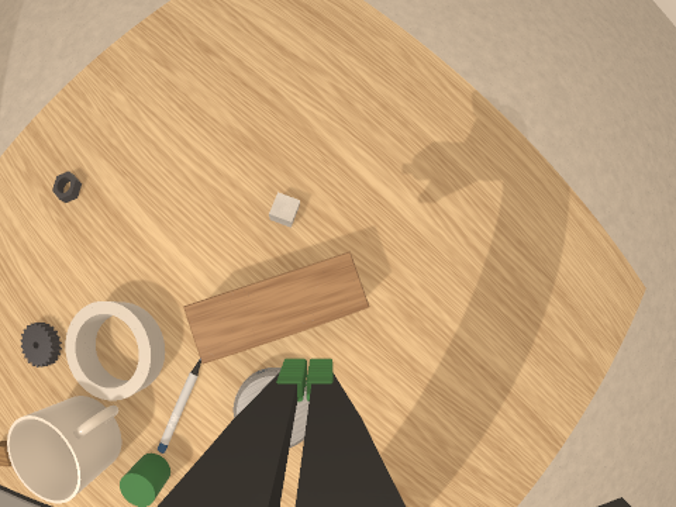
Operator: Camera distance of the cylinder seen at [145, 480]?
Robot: 294 millimeters
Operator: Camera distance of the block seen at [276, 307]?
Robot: 329 millimeters
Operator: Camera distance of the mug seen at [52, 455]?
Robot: 301 millimeters
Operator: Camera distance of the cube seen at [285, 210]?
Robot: 393 millimeters
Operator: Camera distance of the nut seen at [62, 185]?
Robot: 377 millimeters
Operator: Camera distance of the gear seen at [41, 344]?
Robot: 333 millimeters
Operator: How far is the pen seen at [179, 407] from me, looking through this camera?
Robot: 360 millimeters
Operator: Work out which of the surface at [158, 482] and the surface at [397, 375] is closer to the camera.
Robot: the surface at [158, 482]
